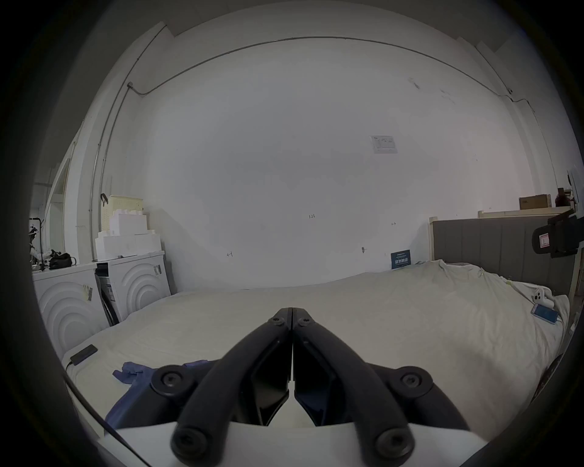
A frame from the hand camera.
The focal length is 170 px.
(1) Depth comparison between the point at (422, 178) and the point at (316, 310): which is farther?
1: the point at (422, 178)
2: the point at (316, 310)
Solution: 1: the point at (422, 178)
(2) Work out how far the point at (210, 271) is from the camera's viewpoint.
1: 0.371 m
2: 0.684 m
3: 2.319 m
4: 1.259 m
Solution: 4: 1.259 m
(3) What's the range from the camera to the point at (334, 175)?
1: 0.751 m
2: 1.171 m
Solution: 2: 1.171 m
(4) What's the length of the vector from the point at (351, 228) to the point at (316, 310)?
1: 0.671 m
2: 0.329 m
Solution: 1: 0.671 m
(5) From this vantage point, how far off is the point at (351, 228)?
1: 2.577 m
2: 1.173 m
3: 12.447 m
4: 5.664 m
Solution: 2: 1.173 m
(6) If you measured straight from the point at (180, 229) to the point at (334, 175) with a ruler, what would you get?
1: 1.316 m
2: 0.782 m
Solution: 1: 1.316 m
(7) distance the point at (210, 271) and the point at (422, 178)
1: 0.870 m
2: 1.888 m
Solution: 2: 1.888 m
